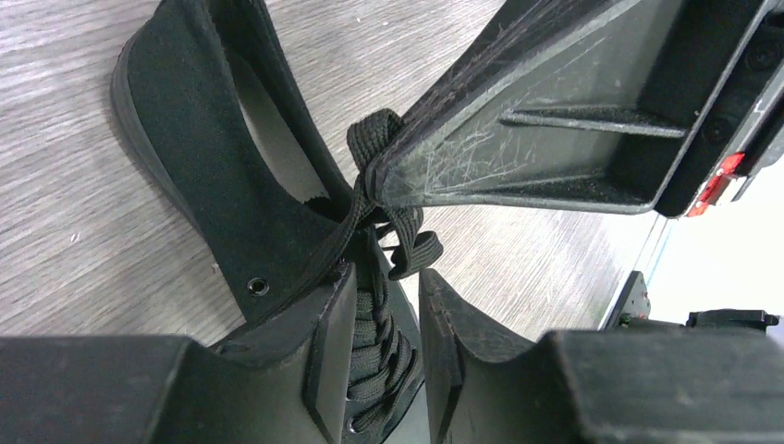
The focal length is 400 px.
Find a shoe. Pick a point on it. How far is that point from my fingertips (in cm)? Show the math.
Where the fingertips would meet: at (383, 272), depth ≈ 14.9 cm
Shoe: at (281, 228), depth ≈ 15.0 cm
Forward = object depth - fingertip depth = 15.0 - 14.9 = 0.1 cm
Right of the fingertips ≈ -3.8 cm
Down from the fingertips ≈ -1.6 cm
Total distance = √(forward² + right² + down²) = √(0.1² + (-3.8)² + (-1.6)²) = 4.1 cm
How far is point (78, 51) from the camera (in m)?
0.151
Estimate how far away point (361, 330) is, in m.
0.171
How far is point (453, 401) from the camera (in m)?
0.064
